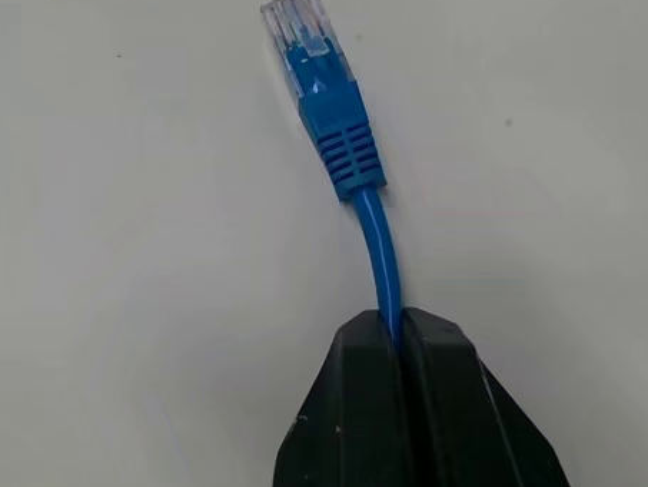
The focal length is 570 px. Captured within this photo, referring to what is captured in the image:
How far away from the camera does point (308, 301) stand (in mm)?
110

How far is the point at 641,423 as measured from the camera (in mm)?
108

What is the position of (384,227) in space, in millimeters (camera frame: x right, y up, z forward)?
(11, 3, 105)

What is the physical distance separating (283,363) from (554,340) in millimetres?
54

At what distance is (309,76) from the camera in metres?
0.110

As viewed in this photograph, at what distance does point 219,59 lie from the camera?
123 millimetres

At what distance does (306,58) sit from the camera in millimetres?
111

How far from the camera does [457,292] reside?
4.39 inches

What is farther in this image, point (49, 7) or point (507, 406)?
point (49, 7)

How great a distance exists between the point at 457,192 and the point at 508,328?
2.9cm

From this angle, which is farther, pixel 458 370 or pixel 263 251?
pixel 263 251

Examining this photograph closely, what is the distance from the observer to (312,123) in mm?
109

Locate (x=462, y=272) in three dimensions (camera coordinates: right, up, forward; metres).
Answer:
(0.028, -0.006, 0.112)

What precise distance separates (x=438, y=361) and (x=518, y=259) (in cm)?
4.9

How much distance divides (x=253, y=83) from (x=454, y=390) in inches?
3.17

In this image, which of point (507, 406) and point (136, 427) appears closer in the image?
point (507, 406)

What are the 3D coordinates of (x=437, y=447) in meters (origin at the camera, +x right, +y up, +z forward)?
(0.013, -0.023, 0.062)

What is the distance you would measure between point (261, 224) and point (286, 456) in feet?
0.189

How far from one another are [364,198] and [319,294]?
0.020m

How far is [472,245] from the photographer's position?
0.114m

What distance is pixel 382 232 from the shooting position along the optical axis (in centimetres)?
10.4
